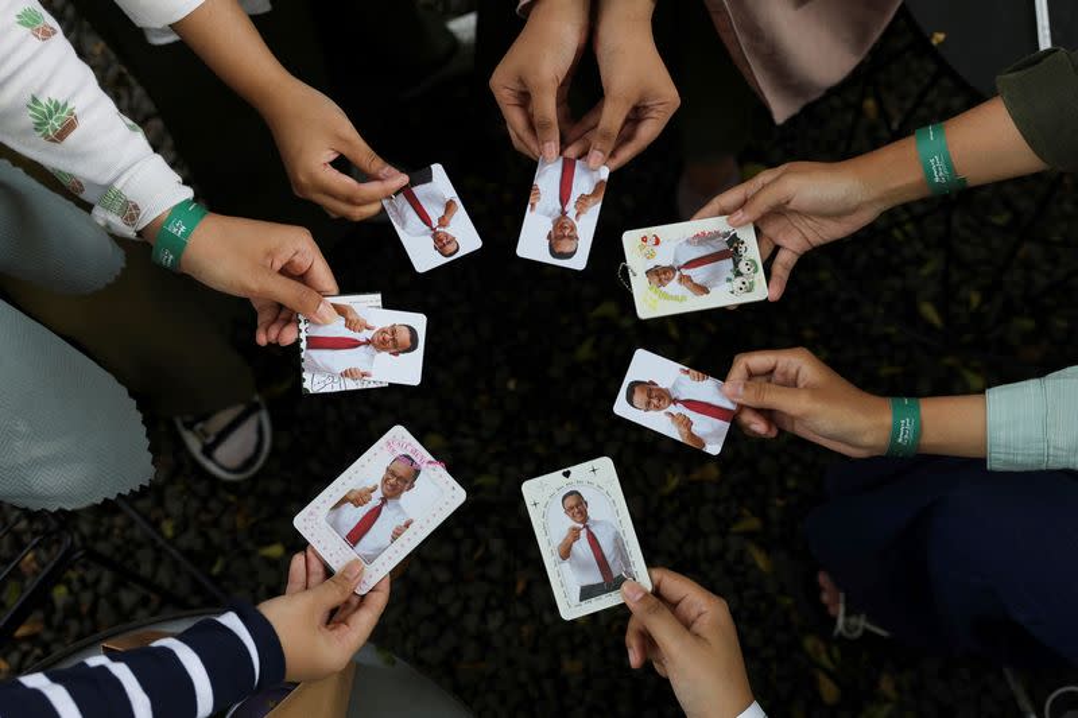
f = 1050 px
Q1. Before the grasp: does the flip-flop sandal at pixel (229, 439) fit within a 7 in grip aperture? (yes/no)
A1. yes

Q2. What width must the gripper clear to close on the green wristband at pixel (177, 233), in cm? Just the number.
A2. 2.4

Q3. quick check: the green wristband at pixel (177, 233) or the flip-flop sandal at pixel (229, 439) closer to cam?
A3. green wristband

